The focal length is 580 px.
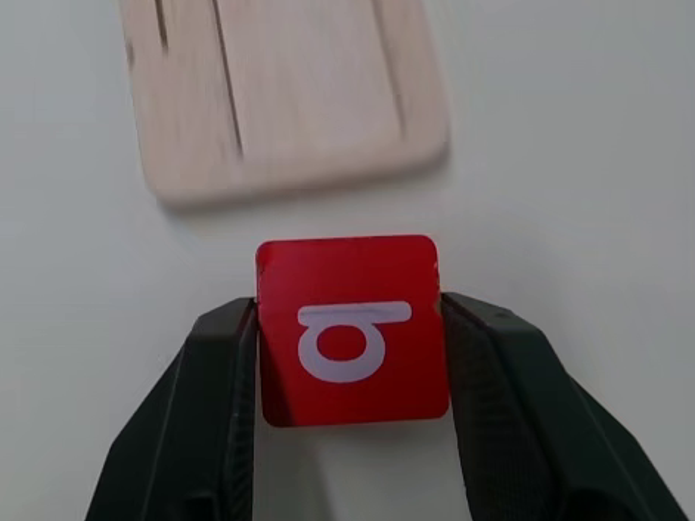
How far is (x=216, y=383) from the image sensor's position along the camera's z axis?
7.0 cm

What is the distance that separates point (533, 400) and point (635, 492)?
0.013 m

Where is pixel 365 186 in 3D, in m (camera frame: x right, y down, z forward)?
(0.003, -0.015, 0.123)

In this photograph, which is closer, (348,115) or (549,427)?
(549,427)

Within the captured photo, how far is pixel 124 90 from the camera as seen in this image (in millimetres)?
120

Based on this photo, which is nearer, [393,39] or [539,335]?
[539,335]

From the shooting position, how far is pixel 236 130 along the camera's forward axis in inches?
4.54

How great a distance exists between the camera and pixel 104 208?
11.5 cm

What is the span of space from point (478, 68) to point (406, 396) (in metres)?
0.078

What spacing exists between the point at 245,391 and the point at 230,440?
0.037 ft

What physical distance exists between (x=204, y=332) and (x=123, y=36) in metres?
0.076

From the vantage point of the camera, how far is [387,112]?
121 millimetres

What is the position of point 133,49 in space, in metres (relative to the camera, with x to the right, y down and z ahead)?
(-0.044, -0.043, 0.116)

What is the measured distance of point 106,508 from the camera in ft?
0.190

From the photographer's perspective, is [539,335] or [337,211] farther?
[337,211]

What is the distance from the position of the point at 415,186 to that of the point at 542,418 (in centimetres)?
6.7

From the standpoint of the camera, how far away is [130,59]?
11.6 centimetres

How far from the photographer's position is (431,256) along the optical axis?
0.321 ft

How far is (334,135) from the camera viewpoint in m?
0.119

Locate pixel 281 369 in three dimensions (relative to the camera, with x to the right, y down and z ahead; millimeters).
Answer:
(-10, 17, 90)

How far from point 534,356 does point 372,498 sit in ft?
0.152
